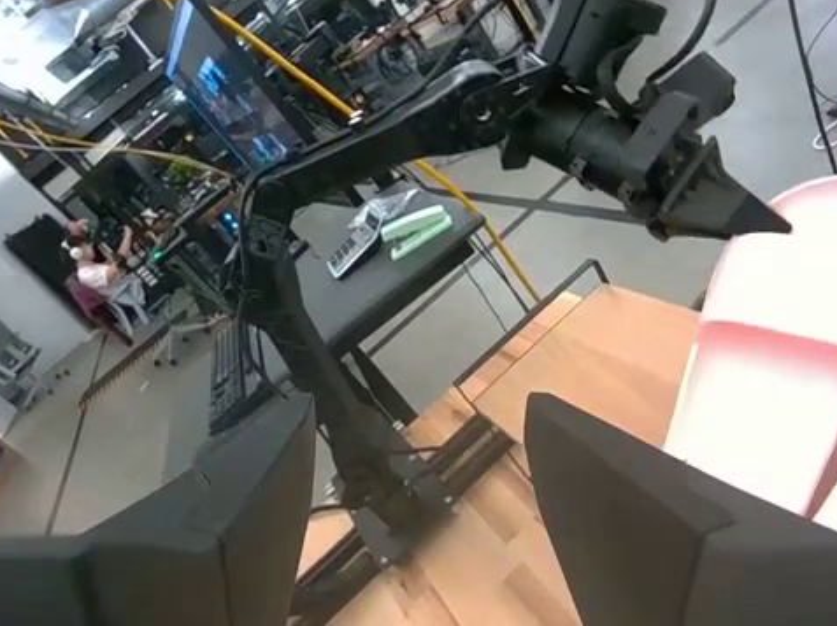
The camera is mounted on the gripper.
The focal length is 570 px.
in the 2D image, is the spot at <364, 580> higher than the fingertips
No.
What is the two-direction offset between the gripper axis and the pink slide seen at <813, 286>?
Right: 10.1 inches, then down: 2.0 inches.
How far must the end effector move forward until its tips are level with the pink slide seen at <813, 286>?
9.2 inches.
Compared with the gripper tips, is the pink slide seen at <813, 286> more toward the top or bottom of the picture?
Top.
